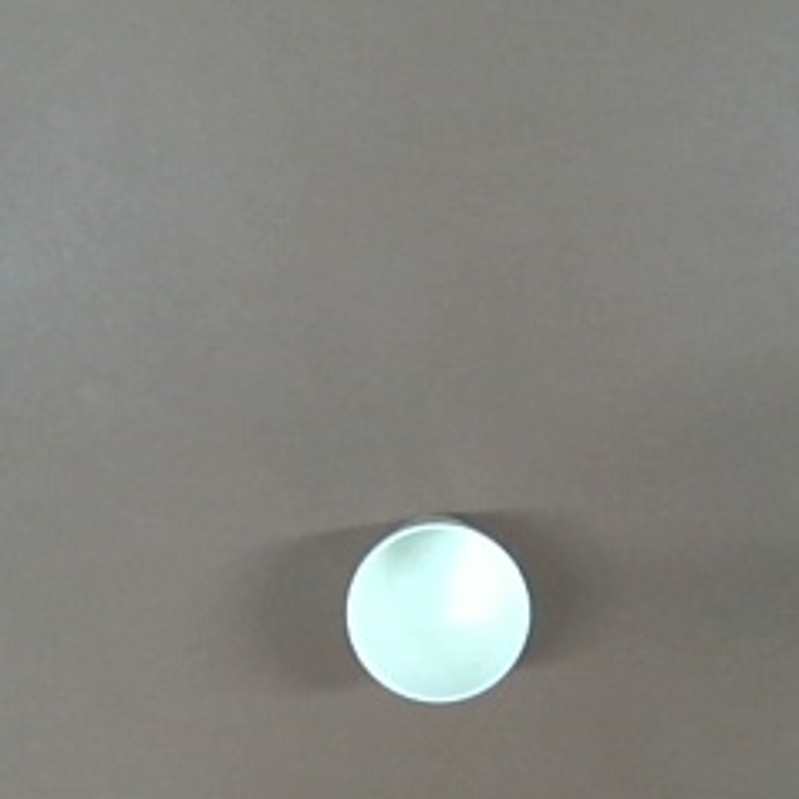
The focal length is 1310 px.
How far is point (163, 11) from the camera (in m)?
0.601
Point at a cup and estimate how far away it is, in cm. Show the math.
Position in the image: (433, 595)
Opposite edges: (374, 549), (500, 675)
Span in the image = √((500 - 374)² + (675 - 549)²) = 178 px
Real span ≈ 7.7 cm
Depth = focal length × real span / span in the image = 1310 × 7.7 / 178 = 56.7 cm
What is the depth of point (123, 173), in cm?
61.0
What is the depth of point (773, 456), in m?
0.627
